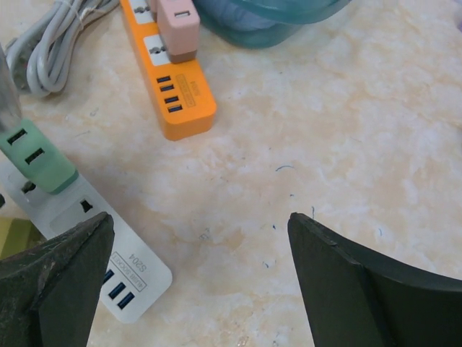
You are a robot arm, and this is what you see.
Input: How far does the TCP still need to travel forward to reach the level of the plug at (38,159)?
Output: approximately 5.4 cm
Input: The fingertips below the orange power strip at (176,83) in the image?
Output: yes
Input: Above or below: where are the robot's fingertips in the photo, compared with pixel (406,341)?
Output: above
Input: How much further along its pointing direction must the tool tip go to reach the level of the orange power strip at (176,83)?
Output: approximately 16.2 cm
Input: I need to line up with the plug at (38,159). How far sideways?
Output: 10.5 cm to the left
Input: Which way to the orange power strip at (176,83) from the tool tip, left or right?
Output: left
